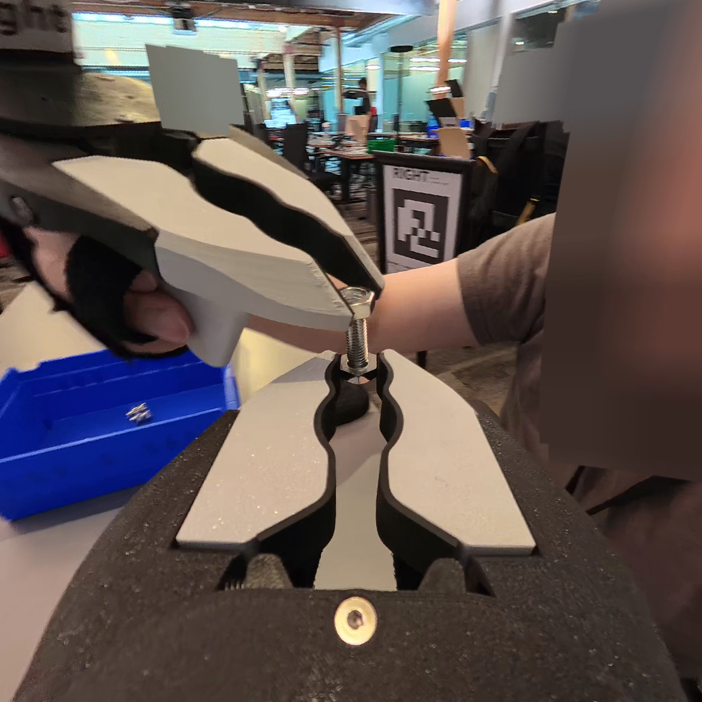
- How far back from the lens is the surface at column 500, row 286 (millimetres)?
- 366 millimeters
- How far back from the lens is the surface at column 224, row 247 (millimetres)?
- 98 millimeters
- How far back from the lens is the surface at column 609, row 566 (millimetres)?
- 57 millimeters
